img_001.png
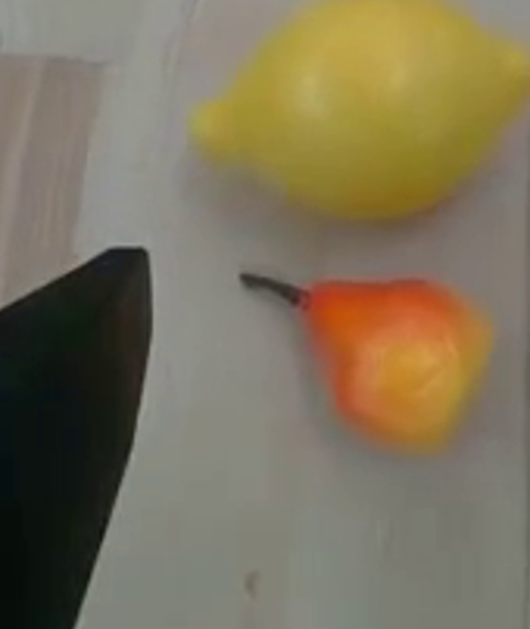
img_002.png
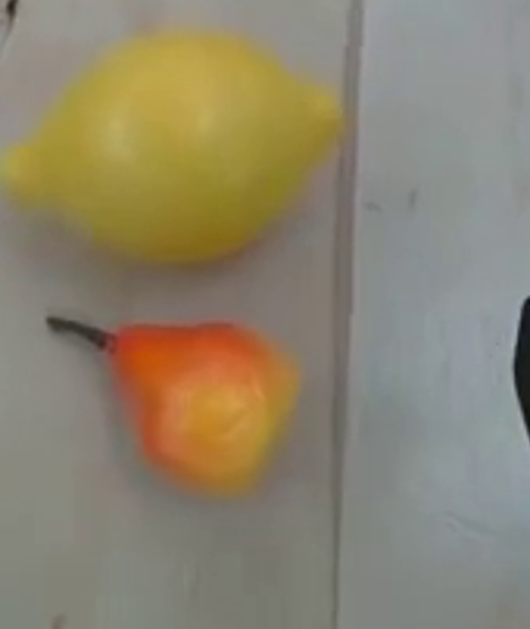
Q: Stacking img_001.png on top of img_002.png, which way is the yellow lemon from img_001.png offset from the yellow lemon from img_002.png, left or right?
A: right
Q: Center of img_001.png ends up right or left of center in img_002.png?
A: left
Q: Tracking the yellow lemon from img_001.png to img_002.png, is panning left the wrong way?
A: no
